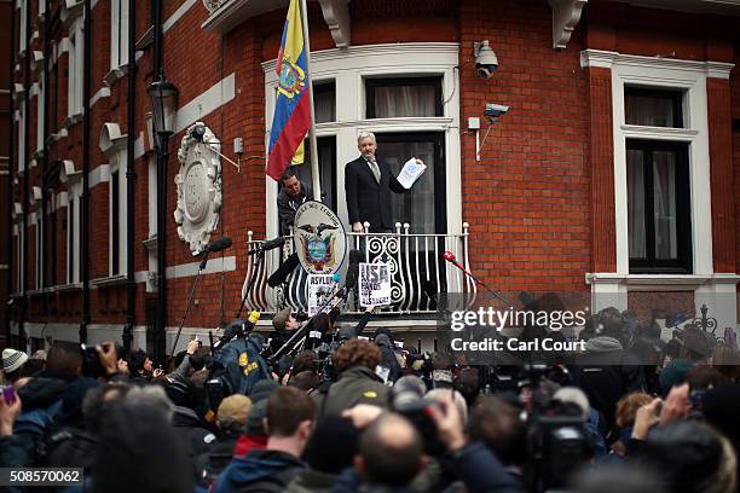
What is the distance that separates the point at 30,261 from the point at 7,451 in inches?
913

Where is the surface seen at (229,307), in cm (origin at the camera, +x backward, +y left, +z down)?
(-1218, 180, 78)

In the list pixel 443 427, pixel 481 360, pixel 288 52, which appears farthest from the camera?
pixel 288 52

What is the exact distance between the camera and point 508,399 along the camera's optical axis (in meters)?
4.08

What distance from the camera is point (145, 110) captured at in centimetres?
1617

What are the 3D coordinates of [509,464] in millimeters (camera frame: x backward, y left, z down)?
(-3721, -545, 851)

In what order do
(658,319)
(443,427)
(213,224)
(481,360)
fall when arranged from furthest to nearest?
(213,224) → (658,319) → (481,360) → (443,427)

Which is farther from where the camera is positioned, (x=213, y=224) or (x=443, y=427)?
(x=213, y=224)

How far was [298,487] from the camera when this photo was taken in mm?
3826

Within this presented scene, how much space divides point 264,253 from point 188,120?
3825 mm

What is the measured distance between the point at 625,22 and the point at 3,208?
27100mm

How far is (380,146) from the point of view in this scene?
1089 cm

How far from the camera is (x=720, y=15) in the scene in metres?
11.4

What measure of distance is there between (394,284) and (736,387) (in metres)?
6.02

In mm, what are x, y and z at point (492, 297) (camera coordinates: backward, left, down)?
(-8102, -1042, 436)

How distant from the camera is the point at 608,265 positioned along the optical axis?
10.9 meters

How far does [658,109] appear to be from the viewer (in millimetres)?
11562

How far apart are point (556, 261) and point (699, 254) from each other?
6.19 ft

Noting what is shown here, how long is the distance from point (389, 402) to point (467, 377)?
2295 mm

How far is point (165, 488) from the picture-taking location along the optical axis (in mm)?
3381

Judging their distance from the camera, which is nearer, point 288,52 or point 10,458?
point 10,458

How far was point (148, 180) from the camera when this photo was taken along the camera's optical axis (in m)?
16.2

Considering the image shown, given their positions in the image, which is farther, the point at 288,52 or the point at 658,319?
the point at 288,52
